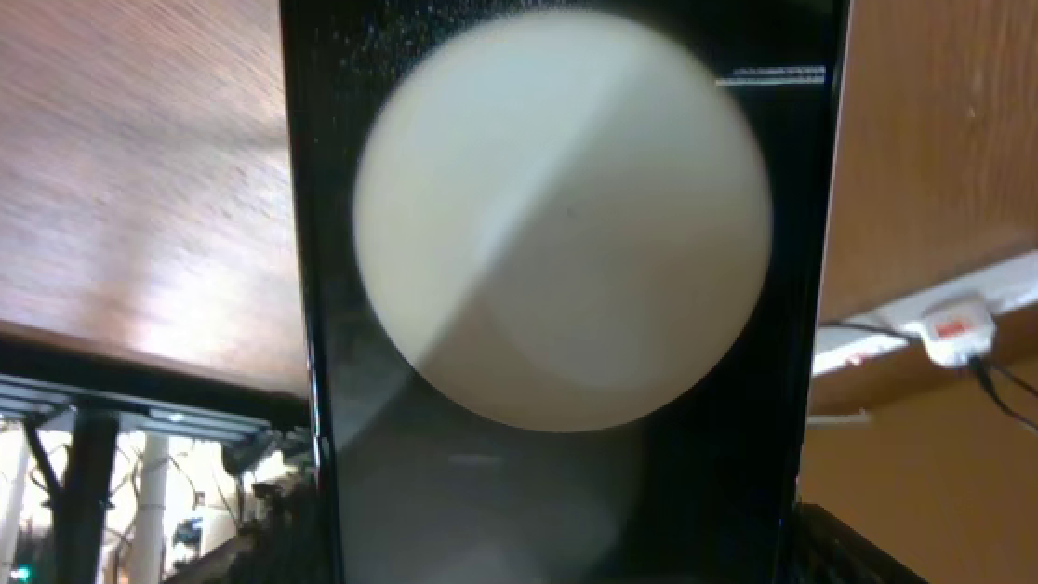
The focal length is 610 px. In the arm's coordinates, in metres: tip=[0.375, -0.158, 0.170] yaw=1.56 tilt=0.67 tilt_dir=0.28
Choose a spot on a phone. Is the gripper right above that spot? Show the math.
Phone: at (598, 532)
Going straight down, the gripper lands at: (562, 532)
Gap right in the picture: about 0.005 m
Gap up in the picture: about 0.007 m
Picture right, in the arm's axes = (cos(yaw), sin(yaw)) = (cos(1.56), sin(1.56)) = (0.011, 1.000)
Picture up, in the arm's axes = (-sin(yaw), cos(yaw)) = (-1.000, 0.011)
Move = gap right * picture right + gap up * picture up = 0.005 * (0.011, 1.000) + 0.007 * (-1.000, 0.011) = (-0.007, 0.005) m
New position = tip + move = (0.375, -0.158) + (-0.007, 0.005) = (0.368, -0.153) m
Length of the move = sqrt((-0.007)^2 + 0.005^2) = 0.009 m
Lined up (within 0.02 m)? 0.009 < 0.02, so yes
